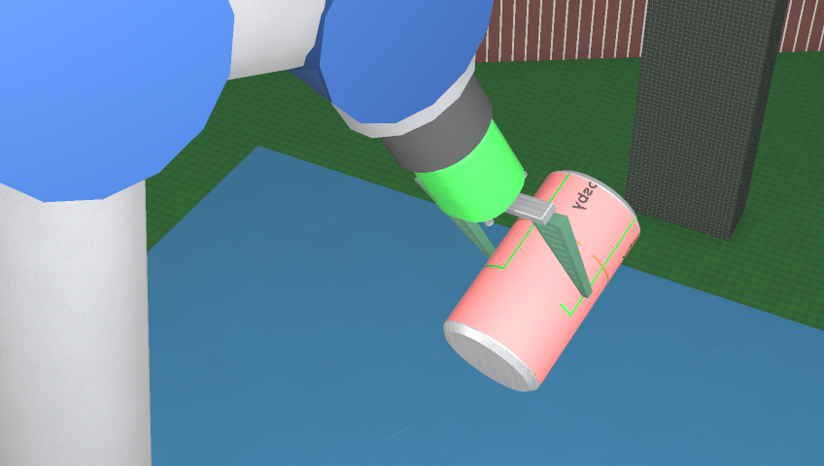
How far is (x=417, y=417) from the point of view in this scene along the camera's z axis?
1130mm

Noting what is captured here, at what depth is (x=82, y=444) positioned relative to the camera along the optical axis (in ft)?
1.635

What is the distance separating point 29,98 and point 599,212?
40.5 cm

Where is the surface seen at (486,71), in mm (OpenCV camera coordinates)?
(179, -389, 2957)

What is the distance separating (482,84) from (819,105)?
30.54 inches

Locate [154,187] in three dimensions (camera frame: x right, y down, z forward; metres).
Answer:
(-0.552, -0.097, 2.646)

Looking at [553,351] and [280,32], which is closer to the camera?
[280,32]

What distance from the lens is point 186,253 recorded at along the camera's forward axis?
4.287ft

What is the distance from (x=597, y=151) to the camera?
2.710 m

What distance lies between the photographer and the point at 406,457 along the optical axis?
3.594ft

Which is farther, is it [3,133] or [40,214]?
[40,214]

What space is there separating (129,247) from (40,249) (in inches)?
1.47

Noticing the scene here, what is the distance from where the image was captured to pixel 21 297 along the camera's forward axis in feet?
1.477

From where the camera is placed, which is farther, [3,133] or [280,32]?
[280,32]

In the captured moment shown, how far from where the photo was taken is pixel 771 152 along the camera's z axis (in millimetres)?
2694

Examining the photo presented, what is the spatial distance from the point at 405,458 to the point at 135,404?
60.6cm

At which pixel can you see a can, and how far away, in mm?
(536, 287), 697 mm

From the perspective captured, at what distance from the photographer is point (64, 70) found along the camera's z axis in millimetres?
382
